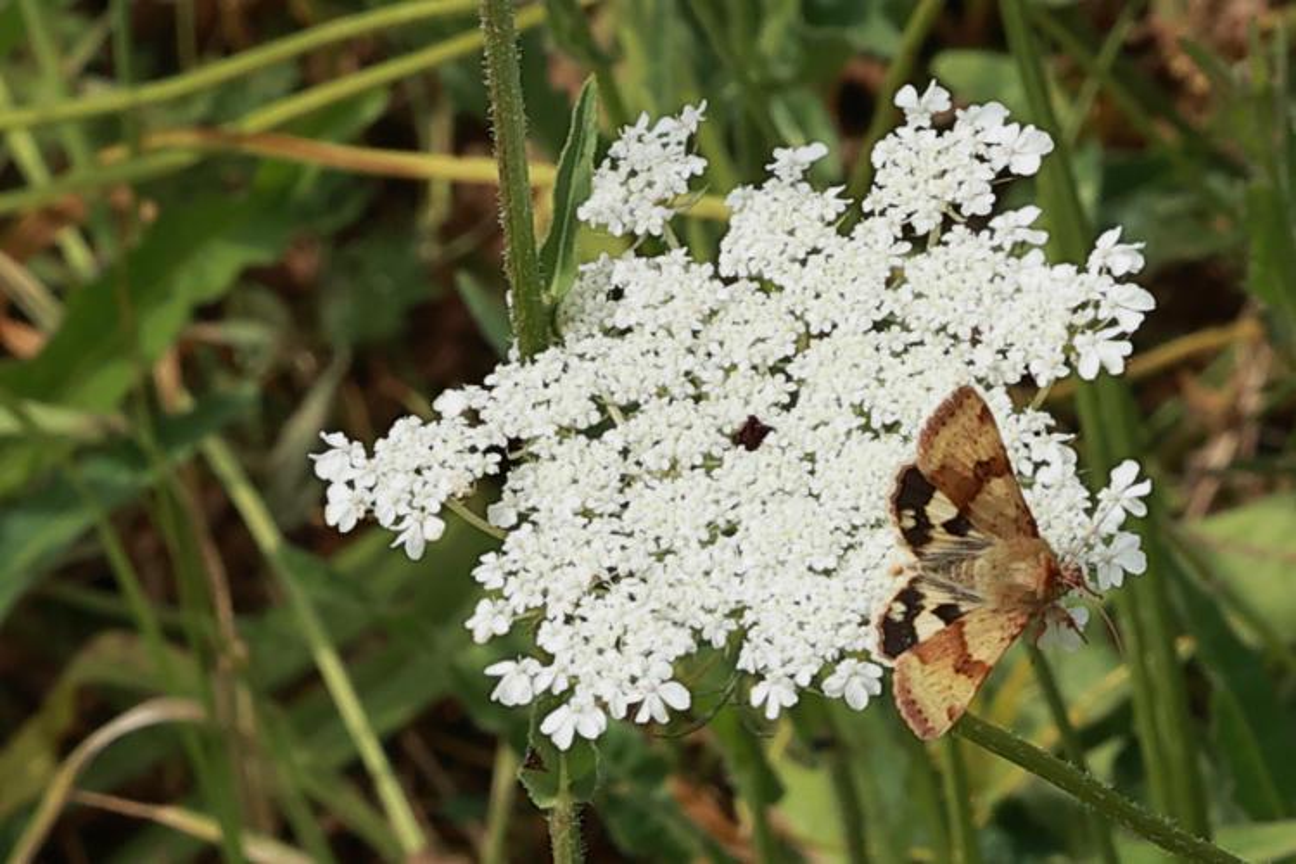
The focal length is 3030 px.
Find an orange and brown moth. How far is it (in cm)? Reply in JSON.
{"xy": [961, 567], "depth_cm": 23.0}
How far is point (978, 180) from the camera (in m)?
0.257
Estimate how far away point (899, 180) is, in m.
0.258
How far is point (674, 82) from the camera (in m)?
0.374
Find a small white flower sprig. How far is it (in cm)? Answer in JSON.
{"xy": [759, 422], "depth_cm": 25.3}
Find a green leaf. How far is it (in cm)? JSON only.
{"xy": [571, 196], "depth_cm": 25.4}
